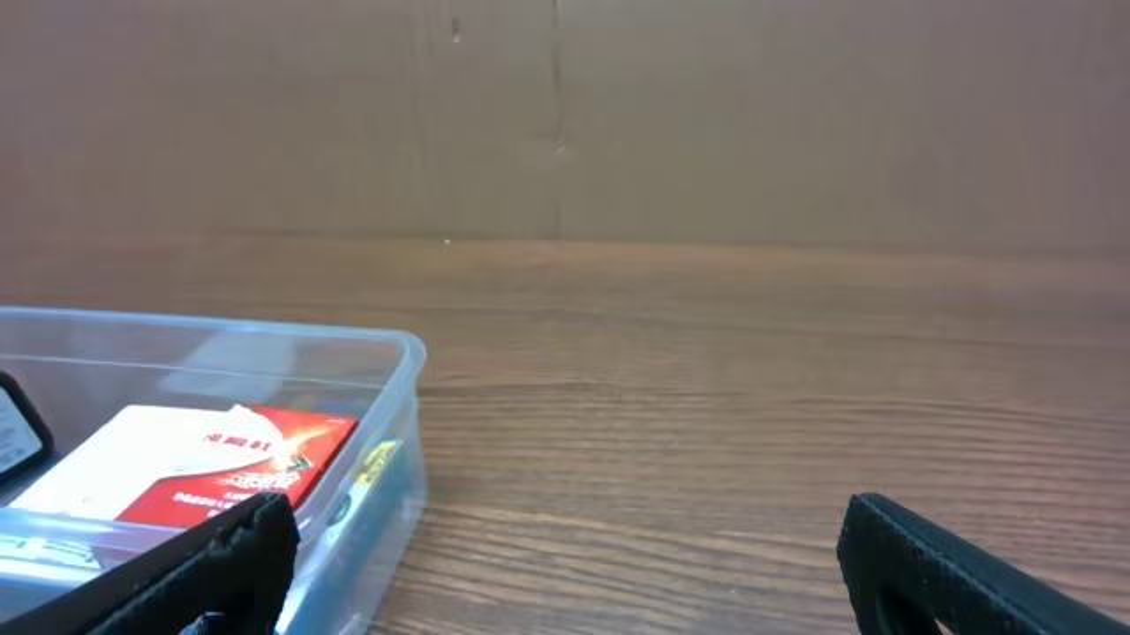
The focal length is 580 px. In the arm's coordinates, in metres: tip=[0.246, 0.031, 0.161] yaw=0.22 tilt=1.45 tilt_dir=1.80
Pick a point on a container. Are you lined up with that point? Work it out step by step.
Container: at (96, 362)
Spot straight below the gripper: below the image
Offset right in the image: about -0.290 m
Offset up in the image: about 0.216 m
Image right, in the arm's axes = (cos(yaw), sin(yaw)) = (cos(0.22), sin(0.22)) = (0.976, 0.218)
Image up, in the arm's axes = (-sin(yaw), cos(yaw)) = (-0.218, 0.976)
Move = offset right * image right + offset up * image up = -0.290 * (0.976, 0.218) + 0.216 * (-0.218, 0.976) = (-0.330, 0.148) m
Goal = tip + move = (0.246, 0.031) + (-0.330, 0.148) = (-0.084, 0.179) m
Distance to move = sqrt((-0.330)^2 + 0.148^2) = 0.362 m
Lined up (within 0.02 m)? 0.362 >= 0.02, so no
